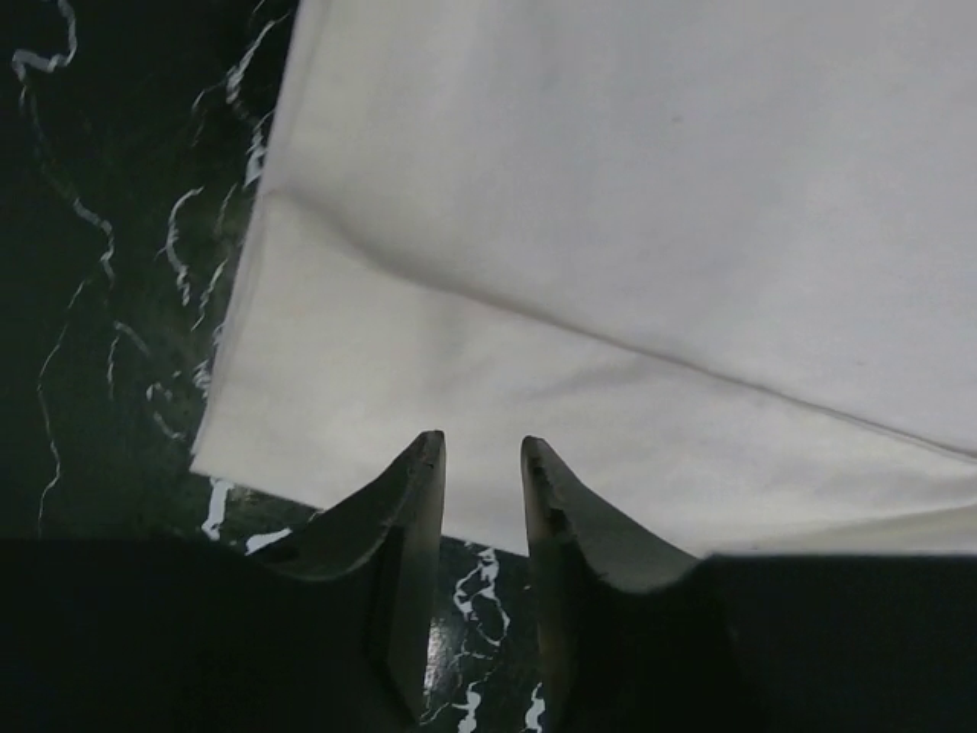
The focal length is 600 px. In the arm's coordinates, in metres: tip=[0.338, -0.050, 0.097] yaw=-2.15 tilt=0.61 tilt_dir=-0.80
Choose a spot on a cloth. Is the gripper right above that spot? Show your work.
Cloth: at (660, 237)
Where the gripper would land: (454, 367)
Error right in the image: about 0.079 m
Error up in the image: about 0.047 m
Image right, in the arm's axes = (cos(yaw), sin(yaw)) = (cos(-2.15), sin(-2.15)) = (-0.547, -0.837)
Image up, in the arm's axes = (-sin(yaw), cos(yaw)) = (0.837, -0.547)
Move = error right * image right + error up * image up = 0.079 * (-0.547, -0.837) + 0.047 * (0.837, -0.547) = (-0.004, -0.092) m
New position = tip + move = (0.338, -0.050) + (-0.004, -0.092) = (0.334, -0.142) m
Distance to move = sqrt((-0.004)^2 + (-0.092)^2) = 0.092 m
Lined up (within 0.02 m)? 0.092 >= 0.02, so no
